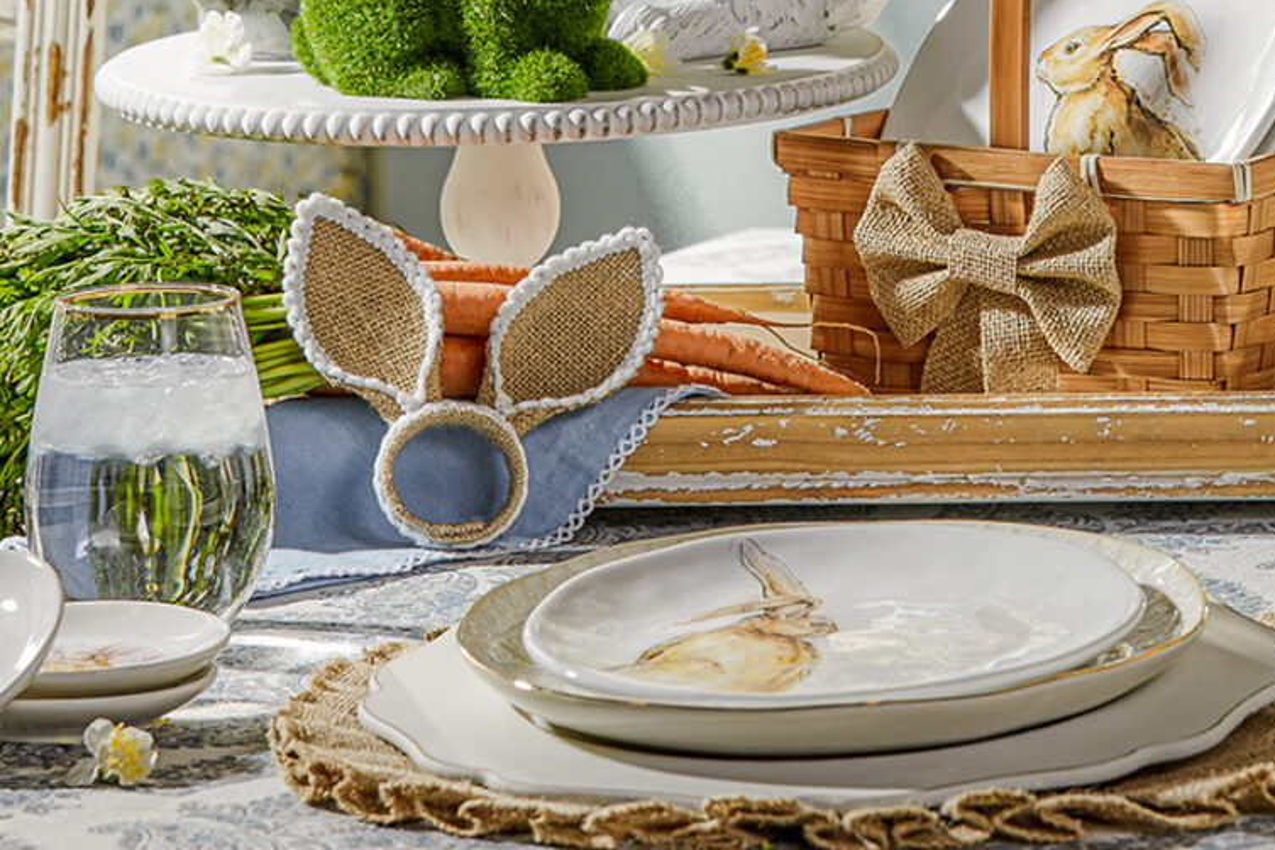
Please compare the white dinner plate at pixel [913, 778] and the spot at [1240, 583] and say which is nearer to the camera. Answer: the white dinner plate at pixel [913, 778]
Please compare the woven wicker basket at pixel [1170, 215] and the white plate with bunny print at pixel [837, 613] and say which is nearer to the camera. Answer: the white plate with bunny print
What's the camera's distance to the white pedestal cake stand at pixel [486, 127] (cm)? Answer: 149.4 cm
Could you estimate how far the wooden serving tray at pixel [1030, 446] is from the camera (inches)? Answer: 52.0 in
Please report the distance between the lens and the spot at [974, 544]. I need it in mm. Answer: 1180 mm
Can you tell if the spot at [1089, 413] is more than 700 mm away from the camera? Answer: yes
